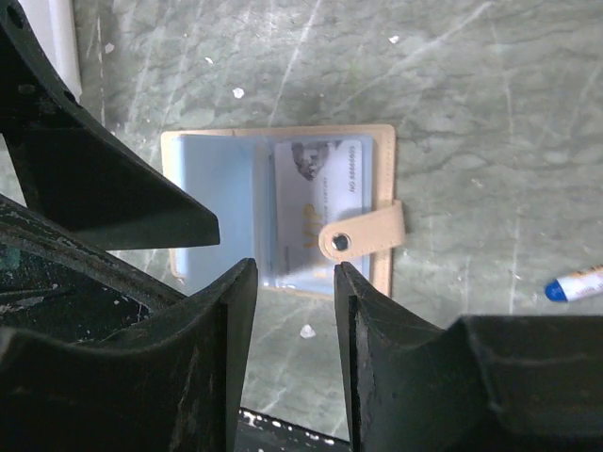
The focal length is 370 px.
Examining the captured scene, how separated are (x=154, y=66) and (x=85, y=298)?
0.674ft

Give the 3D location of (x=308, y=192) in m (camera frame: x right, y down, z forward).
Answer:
(0.000, -0.019, 0.224)

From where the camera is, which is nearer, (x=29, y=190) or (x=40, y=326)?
(x=40, y=326)

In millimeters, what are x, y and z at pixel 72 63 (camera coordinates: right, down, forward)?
(-168, -114, 260)

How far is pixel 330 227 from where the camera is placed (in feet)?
0.651

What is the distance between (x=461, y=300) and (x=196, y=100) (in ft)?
0.675

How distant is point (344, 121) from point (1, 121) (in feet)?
0.511

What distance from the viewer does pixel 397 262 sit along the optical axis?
0.703 feet

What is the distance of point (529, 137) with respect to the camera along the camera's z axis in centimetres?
18.0

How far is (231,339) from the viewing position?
0.340 feet

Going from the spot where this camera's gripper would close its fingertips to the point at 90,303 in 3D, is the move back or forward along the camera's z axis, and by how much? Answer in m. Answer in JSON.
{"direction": "back", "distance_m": 0.051}

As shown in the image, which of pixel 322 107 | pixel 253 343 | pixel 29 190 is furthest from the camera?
pixel 253 343

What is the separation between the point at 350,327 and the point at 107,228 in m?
0.120

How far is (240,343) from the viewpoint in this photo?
0.117 meters

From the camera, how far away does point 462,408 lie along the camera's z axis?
0.035 metres

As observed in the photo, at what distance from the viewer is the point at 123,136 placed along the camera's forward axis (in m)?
0.272

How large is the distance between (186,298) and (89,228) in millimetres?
85

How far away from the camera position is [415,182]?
0.666 feet

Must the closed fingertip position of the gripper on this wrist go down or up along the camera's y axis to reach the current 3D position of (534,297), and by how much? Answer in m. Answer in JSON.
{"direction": "down", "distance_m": 0.022}

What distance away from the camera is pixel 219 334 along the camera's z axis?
0.091 metres

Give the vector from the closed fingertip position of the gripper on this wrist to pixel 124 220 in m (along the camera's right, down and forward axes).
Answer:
(-0.076, -0.018, 0.009)

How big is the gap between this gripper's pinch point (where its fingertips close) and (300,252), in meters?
0.085

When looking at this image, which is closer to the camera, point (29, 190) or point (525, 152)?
point (29, 190)

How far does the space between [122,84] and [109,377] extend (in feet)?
0.889

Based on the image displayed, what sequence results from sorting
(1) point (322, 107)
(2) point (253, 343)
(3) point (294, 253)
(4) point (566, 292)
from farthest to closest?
(2) point (253, 343) > (3) point (294, 253) > (1) point (322, 107) > (4) point (566, 292)

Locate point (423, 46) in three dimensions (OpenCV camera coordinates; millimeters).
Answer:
(59, -92, 190)
